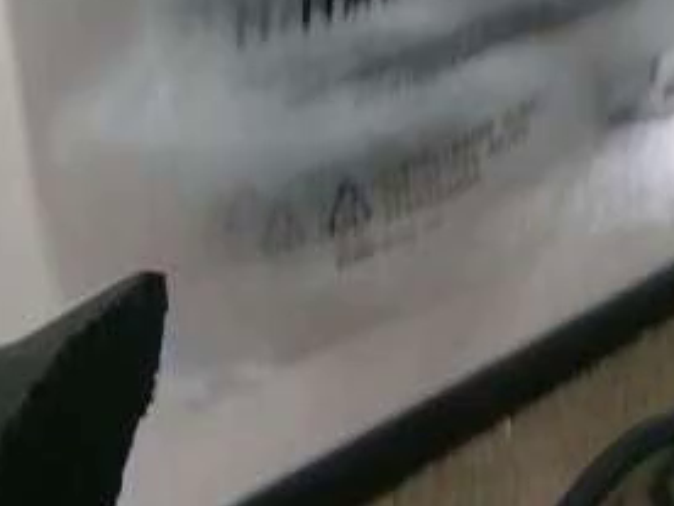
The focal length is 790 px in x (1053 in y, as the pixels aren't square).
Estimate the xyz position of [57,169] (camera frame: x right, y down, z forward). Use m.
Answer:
(-0.090, -0.020, 0.267)

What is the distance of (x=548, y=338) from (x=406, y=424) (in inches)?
4.92

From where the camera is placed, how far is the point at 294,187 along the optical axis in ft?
0.987

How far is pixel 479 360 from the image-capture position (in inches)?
20.84

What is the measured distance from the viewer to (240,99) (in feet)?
0.929

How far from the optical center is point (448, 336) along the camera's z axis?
0.493 meters

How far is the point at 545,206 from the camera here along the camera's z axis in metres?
0.367

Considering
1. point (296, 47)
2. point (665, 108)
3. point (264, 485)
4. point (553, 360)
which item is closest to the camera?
point (296, 47)

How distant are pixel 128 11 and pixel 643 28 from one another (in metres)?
0.228

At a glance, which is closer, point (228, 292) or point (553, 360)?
point (228, 292)

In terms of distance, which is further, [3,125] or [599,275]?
[599,275]

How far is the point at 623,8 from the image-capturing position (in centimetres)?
34.2

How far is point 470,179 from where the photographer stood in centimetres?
33.2

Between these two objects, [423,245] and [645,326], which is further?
[645,326]

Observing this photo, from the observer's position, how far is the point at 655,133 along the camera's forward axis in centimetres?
37.4

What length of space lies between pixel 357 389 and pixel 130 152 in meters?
0.230

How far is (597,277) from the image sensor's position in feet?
1.848

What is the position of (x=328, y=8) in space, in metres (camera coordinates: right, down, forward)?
(-0.002, -0.065, 0.285)

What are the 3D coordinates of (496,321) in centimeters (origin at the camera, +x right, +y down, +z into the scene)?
(10.7, 3.4, 51.7)

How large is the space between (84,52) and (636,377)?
1.637 ft

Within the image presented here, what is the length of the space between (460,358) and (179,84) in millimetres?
292

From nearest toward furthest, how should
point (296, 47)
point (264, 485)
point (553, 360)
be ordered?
point (296, 47) → point (264, 485) → point (553, 360)

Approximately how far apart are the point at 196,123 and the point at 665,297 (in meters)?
0.481
